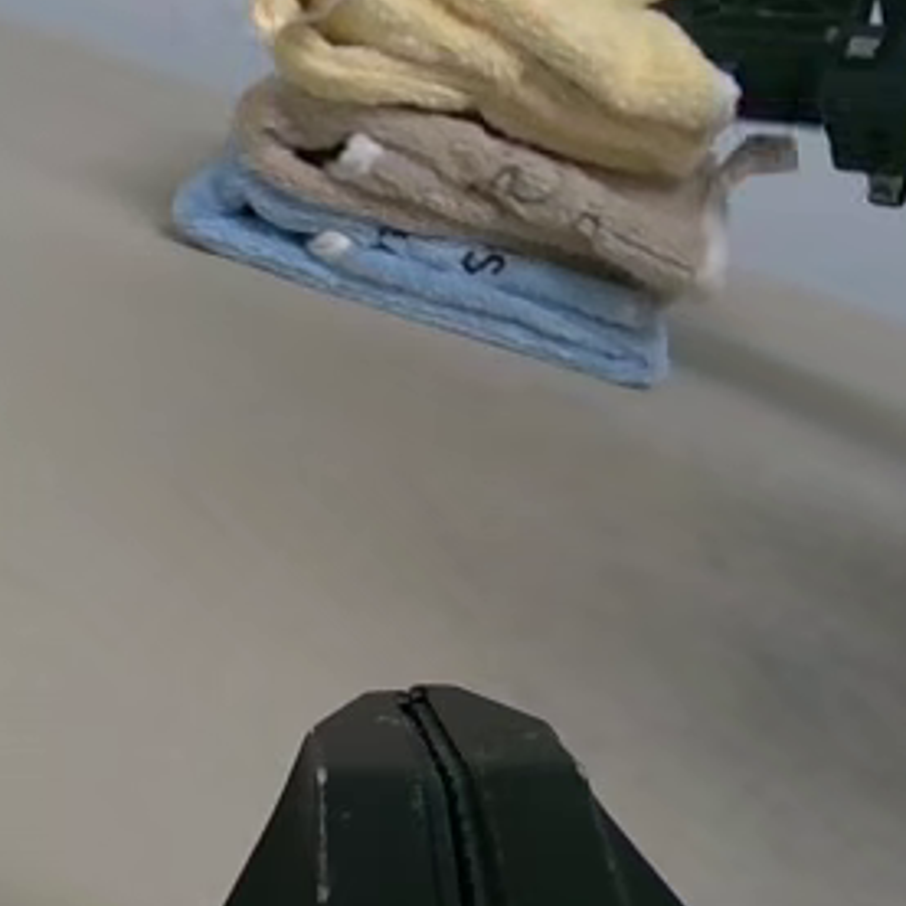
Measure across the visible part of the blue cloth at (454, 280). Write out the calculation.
Real size ≈ 15.8 cm
Edge pixels: (182, 189), (666, 351)
Size in the image = √((666 - 182)² + (351 - 189)²) = 510 px
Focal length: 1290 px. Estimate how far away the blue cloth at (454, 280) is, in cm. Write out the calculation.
Distance = focal length × real size / size in the image = 1290 × 15.8 / 510 = 40.0 cm
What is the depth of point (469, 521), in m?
0.28
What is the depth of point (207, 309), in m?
0.36
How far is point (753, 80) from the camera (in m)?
0.37
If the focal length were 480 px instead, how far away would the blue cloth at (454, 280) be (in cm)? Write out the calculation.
Distance = focal length × real size / size in the image = 480 × 15.8 / 510 = 14.9 cm
